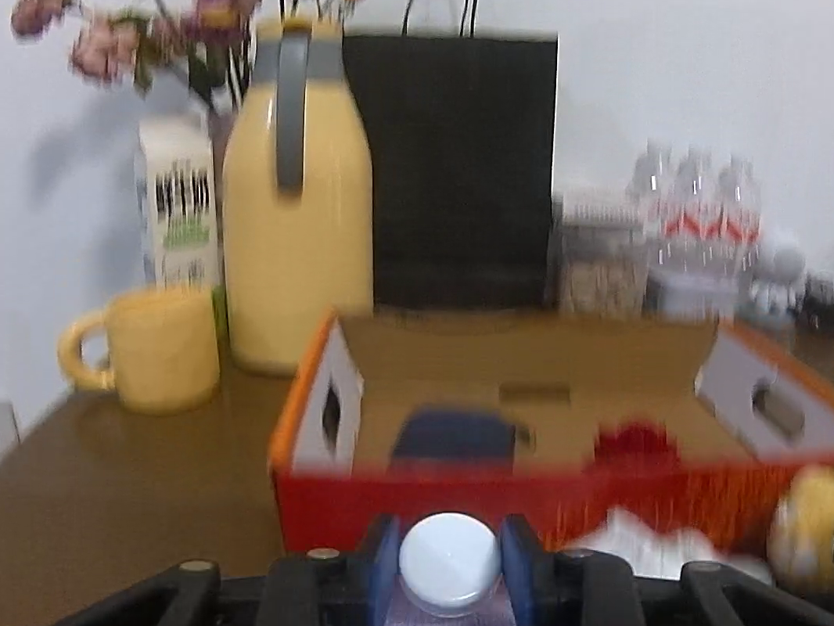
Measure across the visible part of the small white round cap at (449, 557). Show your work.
Real size ≈ 2.5 cm
Edge pixels: (449, 512), (449, 618)
Apparent size = 618 - 512 = 106 px
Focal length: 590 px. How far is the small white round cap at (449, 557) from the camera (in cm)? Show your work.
Distance = focal length * real size / apparent size = 590 * 2.5 / 106 = 13.9 cm
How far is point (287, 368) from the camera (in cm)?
50.5
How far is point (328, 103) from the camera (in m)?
0.451
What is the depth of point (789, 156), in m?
0.706
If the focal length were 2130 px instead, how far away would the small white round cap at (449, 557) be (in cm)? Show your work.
Distance = focal length * real size / apparent size = 2130 * 2.5 / 106 = 50.2 cm
